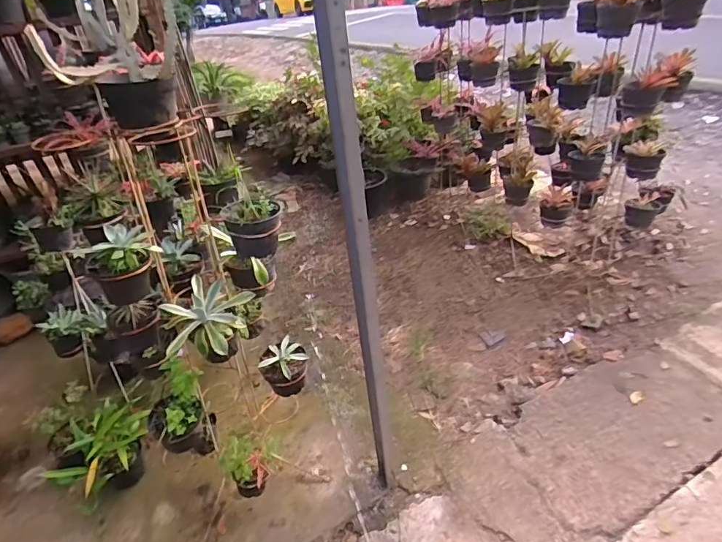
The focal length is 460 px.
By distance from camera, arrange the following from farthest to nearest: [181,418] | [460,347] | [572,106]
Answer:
[460,347], [572,106], [181,418]

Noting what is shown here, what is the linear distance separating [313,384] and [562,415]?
3.392 ft

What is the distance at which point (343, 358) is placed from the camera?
228.5 cm

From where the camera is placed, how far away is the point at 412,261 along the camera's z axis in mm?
2902

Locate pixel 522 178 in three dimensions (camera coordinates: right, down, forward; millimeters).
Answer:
(825, -478, 2387)

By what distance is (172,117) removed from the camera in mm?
1048

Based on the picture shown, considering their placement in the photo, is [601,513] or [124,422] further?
[124,422]

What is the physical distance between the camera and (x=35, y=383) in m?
2.18

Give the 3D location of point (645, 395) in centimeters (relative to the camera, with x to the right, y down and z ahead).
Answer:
(113.4, 49.6, 190.0)

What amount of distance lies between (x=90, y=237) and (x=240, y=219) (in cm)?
47.4

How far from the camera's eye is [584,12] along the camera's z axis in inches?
69.17

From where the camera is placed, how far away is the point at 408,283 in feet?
8.65

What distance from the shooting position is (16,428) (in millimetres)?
1932

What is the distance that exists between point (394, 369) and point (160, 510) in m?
1.09

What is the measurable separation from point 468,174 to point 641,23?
1.08 m

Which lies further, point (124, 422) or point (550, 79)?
point (550, 79)

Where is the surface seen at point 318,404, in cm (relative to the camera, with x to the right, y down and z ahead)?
(-17.7, 54.1, 186.9)

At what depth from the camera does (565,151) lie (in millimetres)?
2053

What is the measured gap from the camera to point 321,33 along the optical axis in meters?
0.86

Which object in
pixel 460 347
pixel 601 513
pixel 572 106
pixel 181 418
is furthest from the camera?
pixel 460 347

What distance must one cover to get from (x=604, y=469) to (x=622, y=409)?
0.911 feet

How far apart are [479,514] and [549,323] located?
1080mm

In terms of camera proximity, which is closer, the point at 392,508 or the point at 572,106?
the point at 392,508
